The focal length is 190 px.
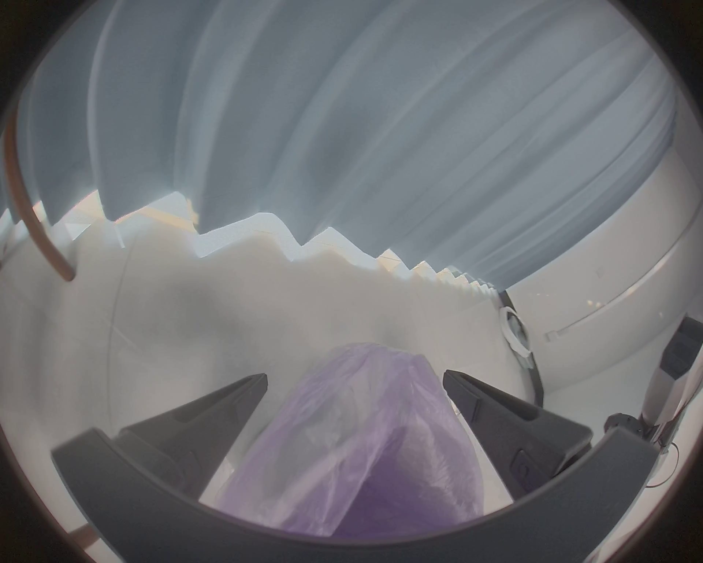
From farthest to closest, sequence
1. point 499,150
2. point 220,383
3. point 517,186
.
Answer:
point 517,186 > point 499,150 > point 220,383

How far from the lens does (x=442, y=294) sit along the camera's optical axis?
771mm

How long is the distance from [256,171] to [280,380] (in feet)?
1.22

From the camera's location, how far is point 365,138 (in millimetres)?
246

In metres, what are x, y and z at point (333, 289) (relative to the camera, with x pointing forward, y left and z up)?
(0.465, 0.048, -0.020)

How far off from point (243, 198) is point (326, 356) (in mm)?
354

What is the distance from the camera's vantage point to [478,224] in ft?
1.82

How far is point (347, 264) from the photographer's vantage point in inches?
21.25

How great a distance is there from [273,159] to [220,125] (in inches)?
5.05

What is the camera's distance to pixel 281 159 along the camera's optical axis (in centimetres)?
29.1

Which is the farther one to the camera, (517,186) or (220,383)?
(517,186)

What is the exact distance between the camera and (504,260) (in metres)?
0.84

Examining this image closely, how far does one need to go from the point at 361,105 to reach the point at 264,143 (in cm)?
16.4

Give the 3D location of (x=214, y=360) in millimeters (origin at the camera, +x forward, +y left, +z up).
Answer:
(242, 216, -123)

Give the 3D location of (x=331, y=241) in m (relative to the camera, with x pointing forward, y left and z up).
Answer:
(0.531, 0.060, 0.114)

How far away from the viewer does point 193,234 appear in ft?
1.03

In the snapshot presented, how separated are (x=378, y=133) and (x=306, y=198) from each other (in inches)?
6.58

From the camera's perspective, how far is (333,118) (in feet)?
0.77

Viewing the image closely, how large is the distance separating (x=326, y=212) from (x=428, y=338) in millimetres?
476

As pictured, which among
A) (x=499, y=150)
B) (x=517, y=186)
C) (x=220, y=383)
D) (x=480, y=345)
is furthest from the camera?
(x=480, y=345)

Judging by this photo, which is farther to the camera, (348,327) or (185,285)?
(348,327)

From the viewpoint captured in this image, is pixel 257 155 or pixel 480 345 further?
pixel 480 345

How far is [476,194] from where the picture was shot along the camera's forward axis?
0.41 metres
